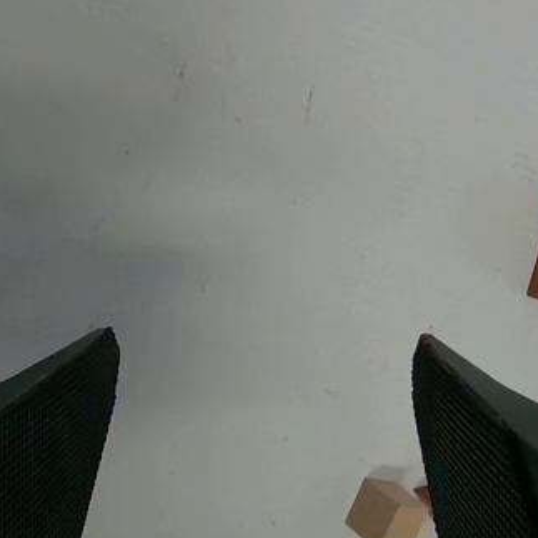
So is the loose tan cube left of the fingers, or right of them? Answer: For the loose tan cube, it's right.
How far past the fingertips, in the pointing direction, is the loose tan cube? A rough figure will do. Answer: That'd be 2 in.
